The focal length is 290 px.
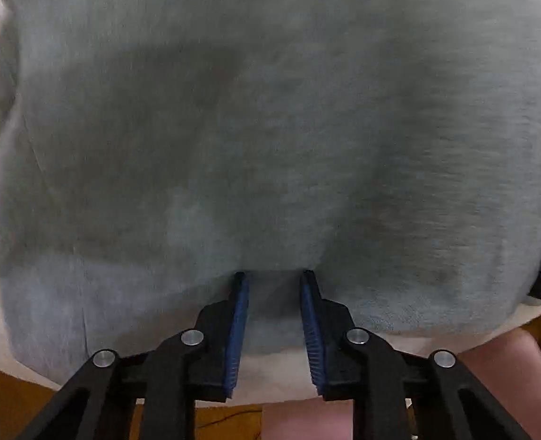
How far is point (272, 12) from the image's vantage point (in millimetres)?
90

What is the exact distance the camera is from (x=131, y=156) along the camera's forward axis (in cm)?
10.3

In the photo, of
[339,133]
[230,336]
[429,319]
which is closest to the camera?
[230,336]

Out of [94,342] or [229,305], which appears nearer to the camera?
[229,305]

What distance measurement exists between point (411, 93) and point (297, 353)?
133 millimetres

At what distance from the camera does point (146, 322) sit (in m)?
0.123

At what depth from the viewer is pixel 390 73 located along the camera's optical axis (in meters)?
0.101

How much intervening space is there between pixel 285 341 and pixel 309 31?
137 millimetres

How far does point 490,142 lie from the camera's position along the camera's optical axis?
0.113 m

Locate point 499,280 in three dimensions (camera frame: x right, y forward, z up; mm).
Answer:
(145, 139, -40)

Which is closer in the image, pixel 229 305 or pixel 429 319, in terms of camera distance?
pixel 229 305

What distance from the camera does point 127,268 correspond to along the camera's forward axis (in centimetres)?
11.6

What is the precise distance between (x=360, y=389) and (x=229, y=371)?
0.119 ft

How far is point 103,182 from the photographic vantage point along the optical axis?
0.343 feet

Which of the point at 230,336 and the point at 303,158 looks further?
the point at 303,158

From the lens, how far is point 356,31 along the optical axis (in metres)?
0.095

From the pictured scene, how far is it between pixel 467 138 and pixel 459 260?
0.205 ft

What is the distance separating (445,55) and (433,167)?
0.054 m

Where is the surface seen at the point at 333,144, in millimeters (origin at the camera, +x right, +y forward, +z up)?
(24, 109, 29)

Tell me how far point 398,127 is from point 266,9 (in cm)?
7.1

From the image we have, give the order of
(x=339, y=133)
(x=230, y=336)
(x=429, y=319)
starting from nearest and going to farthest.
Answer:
(x=230, y=336) → (x=339, y=133) → (x=429, y=319)

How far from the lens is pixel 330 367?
0.238ft

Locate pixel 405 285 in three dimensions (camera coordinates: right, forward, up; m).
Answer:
(0.066, 0.130, -0.032)
